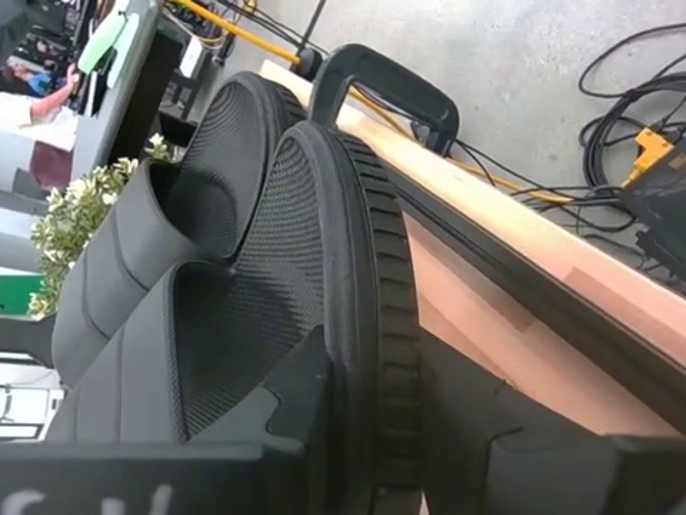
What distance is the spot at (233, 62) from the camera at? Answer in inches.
126.3in
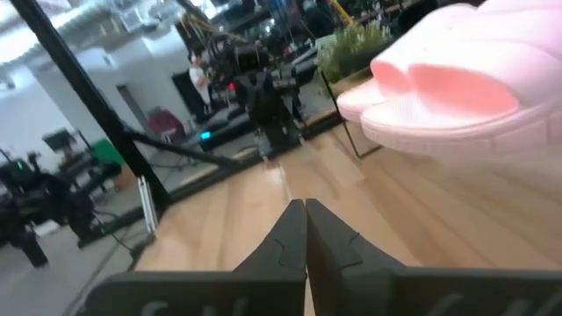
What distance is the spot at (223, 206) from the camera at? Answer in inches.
24.8in
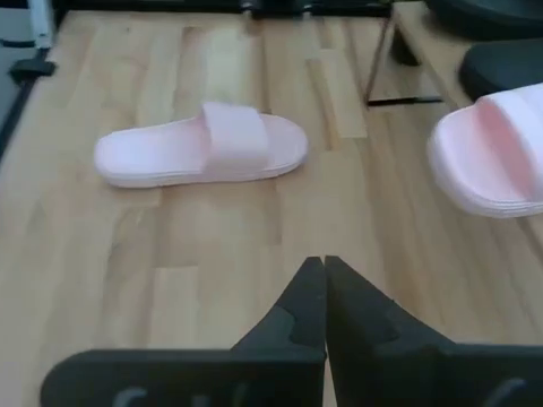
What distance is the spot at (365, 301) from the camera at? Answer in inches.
2.9in
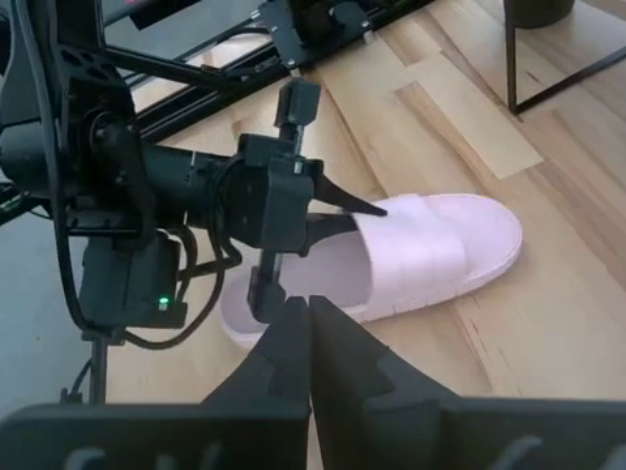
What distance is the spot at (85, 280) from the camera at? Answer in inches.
10.1in
